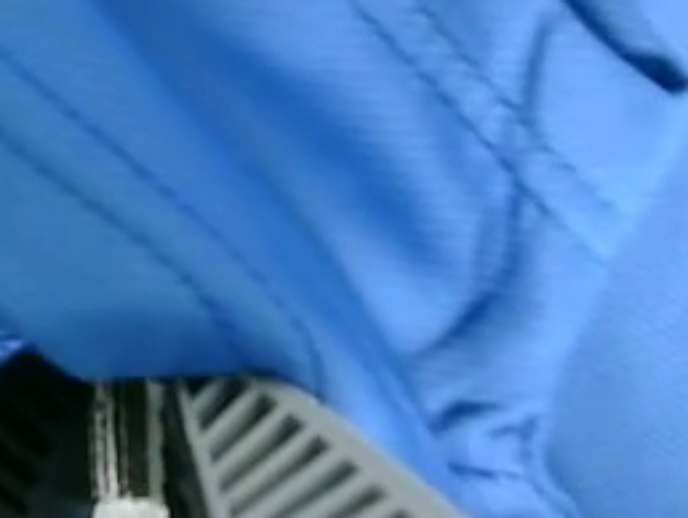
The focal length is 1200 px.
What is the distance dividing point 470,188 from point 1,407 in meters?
0.060

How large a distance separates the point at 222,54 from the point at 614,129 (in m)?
0.046

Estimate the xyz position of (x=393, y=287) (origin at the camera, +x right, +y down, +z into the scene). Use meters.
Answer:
(0.006, 0.003, 0.142)

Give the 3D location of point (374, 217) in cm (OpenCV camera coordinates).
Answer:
(0.4, -0.5, 14.0)

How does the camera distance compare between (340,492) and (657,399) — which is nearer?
(340,492)

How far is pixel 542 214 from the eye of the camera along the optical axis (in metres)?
0.143

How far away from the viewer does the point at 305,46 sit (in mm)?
135

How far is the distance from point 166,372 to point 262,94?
0.118 ft

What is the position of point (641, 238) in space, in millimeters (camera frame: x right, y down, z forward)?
(35, -3, 151)

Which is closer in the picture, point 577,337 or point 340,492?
point 340,492

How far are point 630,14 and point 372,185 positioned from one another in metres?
0.036

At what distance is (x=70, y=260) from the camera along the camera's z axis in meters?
0.114

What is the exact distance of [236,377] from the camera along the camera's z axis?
116 mm

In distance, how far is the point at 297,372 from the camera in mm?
120

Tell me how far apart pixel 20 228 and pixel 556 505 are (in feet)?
0.255

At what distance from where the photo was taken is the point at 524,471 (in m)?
0.153

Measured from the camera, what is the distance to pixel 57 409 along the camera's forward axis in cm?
11.2

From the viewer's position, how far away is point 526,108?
141 millimetres

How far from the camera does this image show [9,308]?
114 millimetres

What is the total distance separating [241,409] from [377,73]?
0.150 ft
